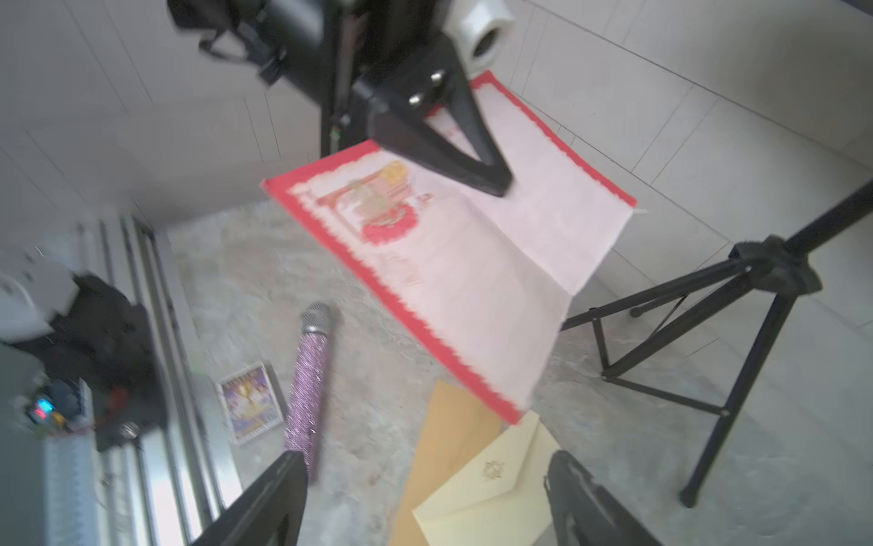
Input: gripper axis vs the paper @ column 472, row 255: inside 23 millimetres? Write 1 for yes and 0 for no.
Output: 0
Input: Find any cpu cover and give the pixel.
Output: I can't spot any cpu cover.
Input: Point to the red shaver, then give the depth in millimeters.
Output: I can't answer that: there isn't a red shaver in the photo.
